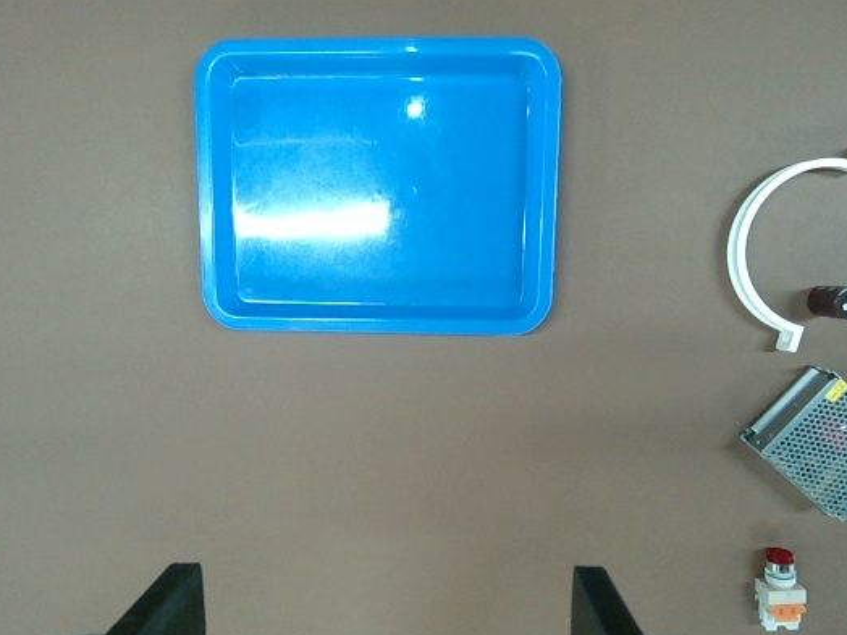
### Assuming the white C-shaped strip at <789, 333> stays put, should the blue tray at <380, 172> be carried down or up in the picture to reach it?
down

### Is the blue tray at <380, 172> under 52 cm wide?
yes

### If you use the blue tray at <380, 172> as a reference, is the white C-shaped strip at <789, 333> on the left or the right in the photo?
right

